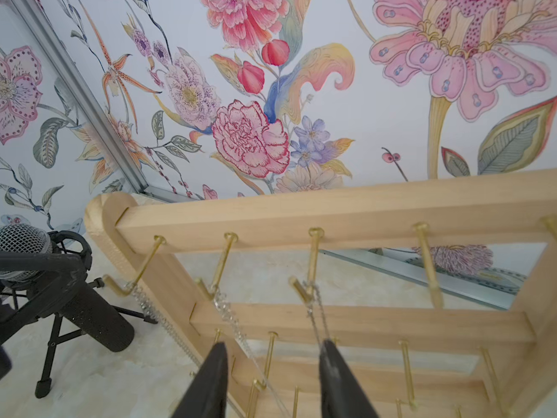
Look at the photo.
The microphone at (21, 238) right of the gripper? No
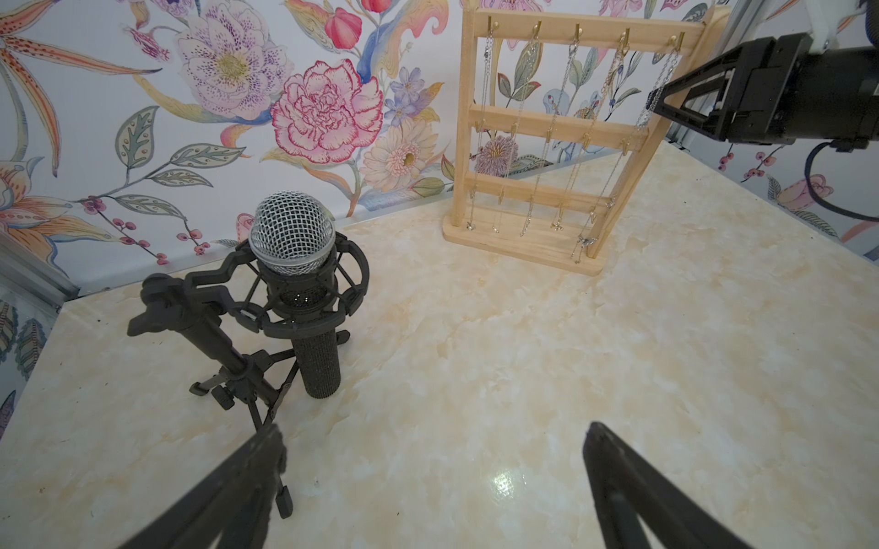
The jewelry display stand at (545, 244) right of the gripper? Yes
